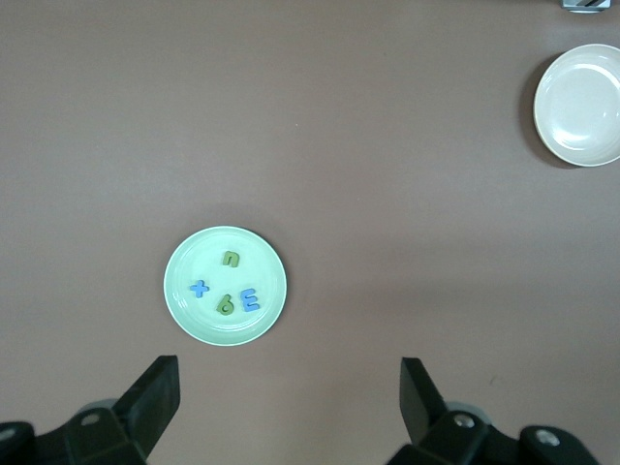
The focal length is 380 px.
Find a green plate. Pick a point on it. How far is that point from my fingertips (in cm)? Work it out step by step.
Where the fingertips would meet: pixel (289, 378), depth ≈ 16.4 cm
Green plate: pixel (190, 307), depth ≈ 63.2 cm
Ahead = object depth - fingertip depth = 63.2 - 16.4 = 46.8 cm
Right of the fingertips ≈ -19.7 cm
Down from the fingertips ≈ 5.7 cm
Straight-line distance = √(ahead² + right² + down²) = √(46.8² + (-19.7)² + 5.7²) = 51.1 cm
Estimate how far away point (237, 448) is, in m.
0.66
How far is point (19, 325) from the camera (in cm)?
62.6
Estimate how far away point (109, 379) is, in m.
0.64
